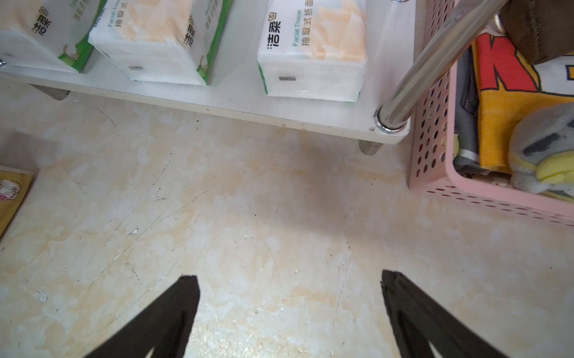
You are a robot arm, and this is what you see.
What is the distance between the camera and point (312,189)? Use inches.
about 9.9in
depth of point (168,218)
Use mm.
about 253mm
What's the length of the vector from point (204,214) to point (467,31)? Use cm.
about 27.2cm
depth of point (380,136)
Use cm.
about 19.8cm
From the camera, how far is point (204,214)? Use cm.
about 25.1cm
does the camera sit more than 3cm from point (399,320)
yes
